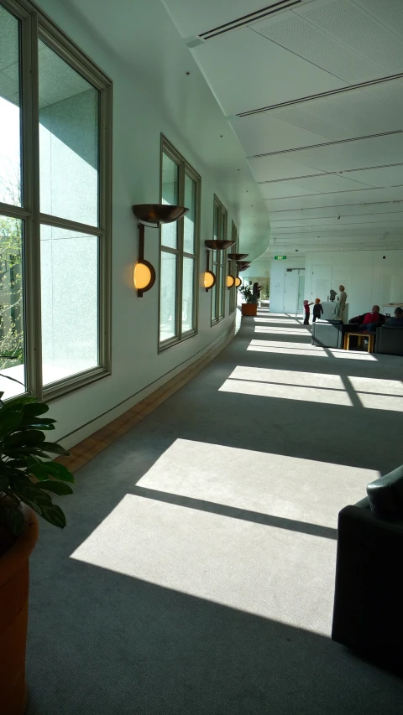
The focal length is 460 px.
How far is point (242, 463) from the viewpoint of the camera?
3.79 meters

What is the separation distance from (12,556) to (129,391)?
12.7ft

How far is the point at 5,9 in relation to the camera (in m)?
2.89

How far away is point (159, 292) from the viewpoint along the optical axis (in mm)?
6035

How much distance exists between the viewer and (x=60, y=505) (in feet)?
9.76

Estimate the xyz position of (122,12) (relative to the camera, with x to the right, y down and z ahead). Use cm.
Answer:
(-61, -269, 358)

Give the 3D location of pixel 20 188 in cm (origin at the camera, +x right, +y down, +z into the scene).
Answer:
(-123, -115, 313)

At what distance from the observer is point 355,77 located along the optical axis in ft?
14.2

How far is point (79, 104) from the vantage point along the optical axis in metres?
3.98

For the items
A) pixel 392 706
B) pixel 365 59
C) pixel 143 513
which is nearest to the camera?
pixel 392 706

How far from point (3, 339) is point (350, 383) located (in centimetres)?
551

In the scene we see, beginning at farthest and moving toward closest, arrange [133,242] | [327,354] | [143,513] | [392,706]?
[327,354] > [133,242] > [143,513] > [392,706]

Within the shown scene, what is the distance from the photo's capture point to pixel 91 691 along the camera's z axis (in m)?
1.62

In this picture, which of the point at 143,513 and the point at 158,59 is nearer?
the point at 143,513

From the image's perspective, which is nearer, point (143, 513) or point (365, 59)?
point (143, 513)

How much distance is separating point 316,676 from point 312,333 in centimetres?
1026

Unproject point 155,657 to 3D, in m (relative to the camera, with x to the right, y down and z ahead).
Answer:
(-0.18, 1.16, 1.78)

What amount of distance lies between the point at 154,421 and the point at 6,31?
137 inches

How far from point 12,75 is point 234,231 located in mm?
11599

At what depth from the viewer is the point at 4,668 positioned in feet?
4.53

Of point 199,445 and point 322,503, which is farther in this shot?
point 199,445

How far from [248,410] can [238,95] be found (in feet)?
11.3

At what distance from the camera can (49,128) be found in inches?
138
